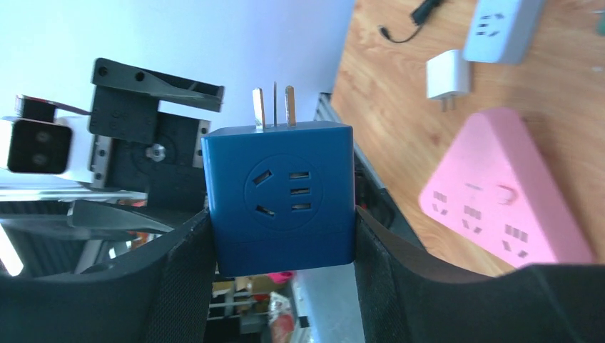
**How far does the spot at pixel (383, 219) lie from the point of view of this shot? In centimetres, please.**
The distance from the camera to the spot at pixel (383, 219) is 45.4 centimetres.

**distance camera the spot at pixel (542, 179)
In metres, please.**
The distance between the lens and the spot at pixel (542, 179) is 0.220 metres.

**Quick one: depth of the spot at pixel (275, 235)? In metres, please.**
The spot at pixel (275, 235) appears at a camera distance of 0.119 metres.

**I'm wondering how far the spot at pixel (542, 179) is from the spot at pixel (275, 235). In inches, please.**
The estimated distance from the spot at pixel (542, 179) to the spot at pixel (275, 235) is 8.4 inches.

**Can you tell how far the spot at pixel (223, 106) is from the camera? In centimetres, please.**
From the viewpoint of this photo, the spot at pixel (223, 106) is 71.4 centimetres away.

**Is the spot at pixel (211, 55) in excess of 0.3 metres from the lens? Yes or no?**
Yes.

